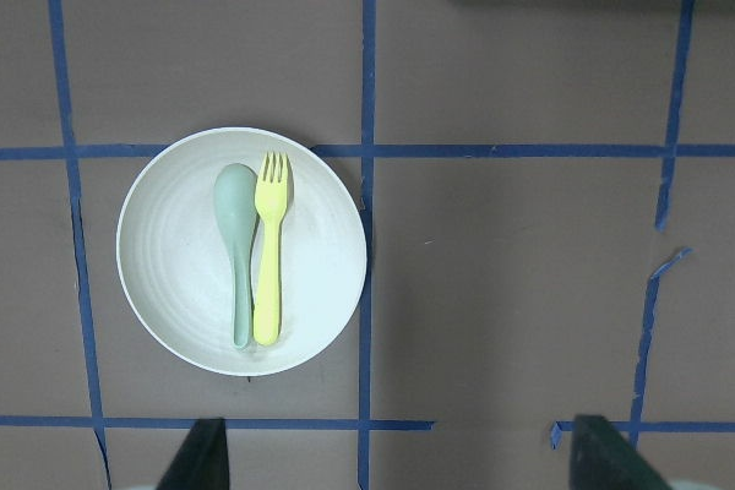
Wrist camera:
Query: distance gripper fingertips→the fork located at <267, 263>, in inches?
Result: 12.7 in
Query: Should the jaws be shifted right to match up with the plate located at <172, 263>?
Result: No
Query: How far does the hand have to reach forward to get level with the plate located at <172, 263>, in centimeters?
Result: 31.9 cm
